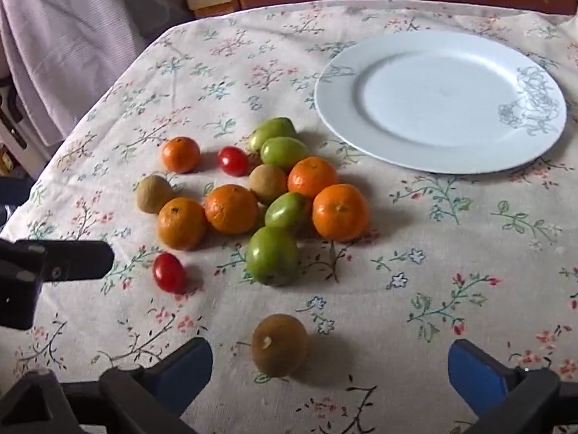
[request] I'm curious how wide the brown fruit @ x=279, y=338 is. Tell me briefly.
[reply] Approximately 1.0 inches.
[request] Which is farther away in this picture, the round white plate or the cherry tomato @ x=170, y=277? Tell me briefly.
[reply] The round white plate is further away.
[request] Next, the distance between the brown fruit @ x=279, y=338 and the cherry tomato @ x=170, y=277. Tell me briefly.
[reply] About 3.4 inches.
